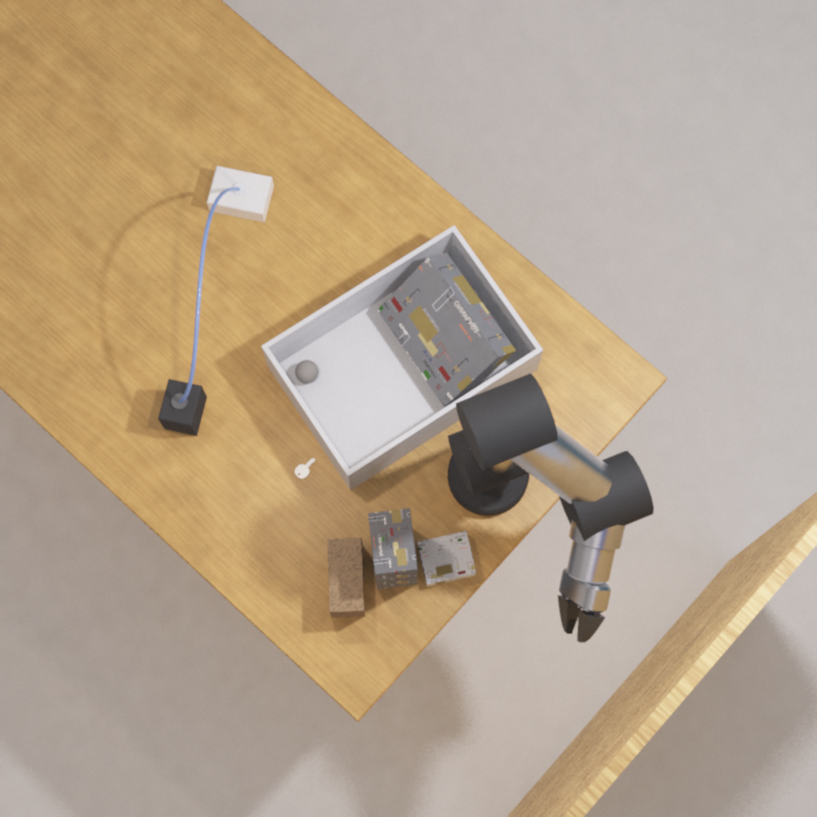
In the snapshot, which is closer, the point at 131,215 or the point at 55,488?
the point at 131,215

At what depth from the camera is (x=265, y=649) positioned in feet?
10.861

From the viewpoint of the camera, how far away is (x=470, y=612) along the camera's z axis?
131.08 inches

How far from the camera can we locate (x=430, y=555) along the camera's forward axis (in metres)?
2.596

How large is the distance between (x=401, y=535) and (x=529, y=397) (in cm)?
39.1

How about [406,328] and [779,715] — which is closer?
[406,328]

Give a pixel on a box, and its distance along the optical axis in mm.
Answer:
(345, 578), 2538 mm

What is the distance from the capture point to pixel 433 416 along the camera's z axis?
8.393 feet

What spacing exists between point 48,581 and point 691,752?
54.68 inches

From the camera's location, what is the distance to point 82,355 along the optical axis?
270.8cm

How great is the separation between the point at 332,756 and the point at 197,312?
1155 mm

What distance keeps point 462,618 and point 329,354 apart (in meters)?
0.856

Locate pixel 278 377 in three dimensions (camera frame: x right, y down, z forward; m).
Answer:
(-0.217, -0.052, 2.641)

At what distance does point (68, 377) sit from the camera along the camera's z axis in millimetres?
2699

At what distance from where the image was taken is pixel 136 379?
269.8 centimetres

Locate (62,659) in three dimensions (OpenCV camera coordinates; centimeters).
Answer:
(-72.2, 52.4, 330.5)

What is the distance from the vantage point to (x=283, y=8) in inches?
144.68

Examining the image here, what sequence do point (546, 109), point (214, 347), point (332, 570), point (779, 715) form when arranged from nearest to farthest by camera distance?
point (332, 570) → point (214, 347) → point (779, 715) → point (546, 109)
